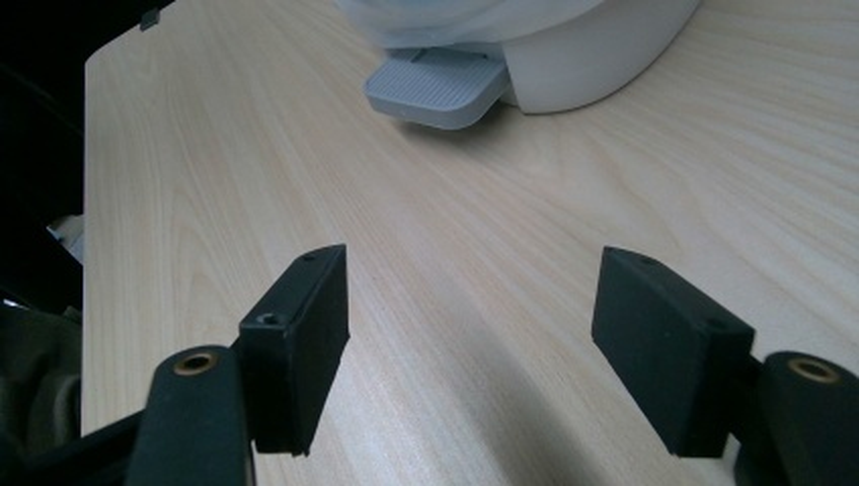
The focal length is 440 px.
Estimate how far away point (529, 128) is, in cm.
20.4
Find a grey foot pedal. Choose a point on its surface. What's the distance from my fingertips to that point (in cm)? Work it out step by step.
Where the fingertips would meet: at (463, 268), depth ≈ 11.2 cm
Grey foot pedal: at (436, 92), depth ≈ 19.3 cm
Ahead = object depth - fingertip depth = 19.3 - 11.2 = 8.1 cm
Right of the fingertips ≈ -0.5 cm
Down from the fingertips ≈ -7.3 cm
Distance = √(ahead² + right² + down²) = √(8.1² + (-0.5)² + (-7.3)²) = 10.9 cm
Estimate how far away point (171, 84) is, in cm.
37.3
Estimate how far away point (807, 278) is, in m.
0.131
